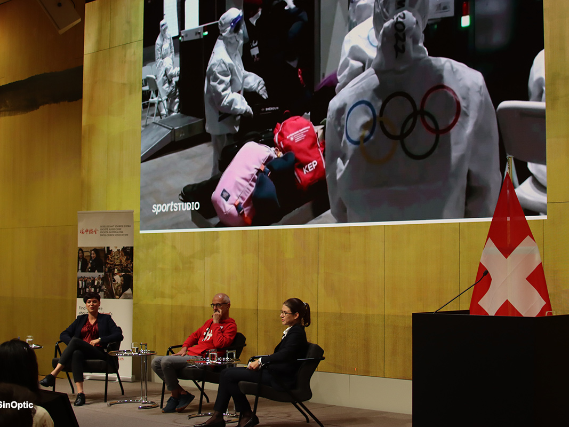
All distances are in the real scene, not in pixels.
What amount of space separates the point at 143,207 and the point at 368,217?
298 cm

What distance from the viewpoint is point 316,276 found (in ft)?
21.0

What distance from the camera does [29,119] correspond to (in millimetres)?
9981

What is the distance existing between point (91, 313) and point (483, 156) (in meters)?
4.17

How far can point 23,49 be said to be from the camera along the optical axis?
10146mm

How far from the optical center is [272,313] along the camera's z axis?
21.9 ft

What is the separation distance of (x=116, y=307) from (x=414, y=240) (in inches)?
144

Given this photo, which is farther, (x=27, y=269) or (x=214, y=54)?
(x=27, y=269)

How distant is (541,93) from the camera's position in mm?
5263

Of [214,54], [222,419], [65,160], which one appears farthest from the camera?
[65,160]

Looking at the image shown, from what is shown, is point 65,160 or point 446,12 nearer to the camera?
point 446,12

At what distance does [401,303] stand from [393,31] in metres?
2.45

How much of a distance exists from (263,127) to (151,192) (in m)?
1.72

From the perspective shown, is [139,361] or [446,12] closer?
[446,12]

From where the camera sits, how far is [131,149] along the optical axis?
26.2 ft

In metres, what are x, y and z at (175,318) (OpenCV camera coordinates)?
(-1.24, 1.19, 7.48)

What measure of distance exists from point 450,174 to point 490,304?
2783 millimetres

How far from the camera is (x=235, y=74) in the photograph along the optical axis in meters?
7.16

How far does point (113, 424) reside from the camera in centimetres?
553

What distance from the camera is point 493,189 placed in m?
5.46

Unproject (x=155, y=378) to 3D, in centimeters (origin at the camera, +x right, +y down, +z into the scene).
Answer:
(-152, 194, 780)

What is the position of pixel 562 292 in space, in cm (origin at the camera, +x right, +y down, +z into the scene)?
(213, 60, 504)

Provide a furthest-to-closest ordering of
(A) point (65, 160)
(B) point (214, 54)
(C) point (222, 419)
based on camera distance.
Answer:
1. (A) point (65, 160)
2. (B) point (214, 54)
3. (C) point (222, 419)
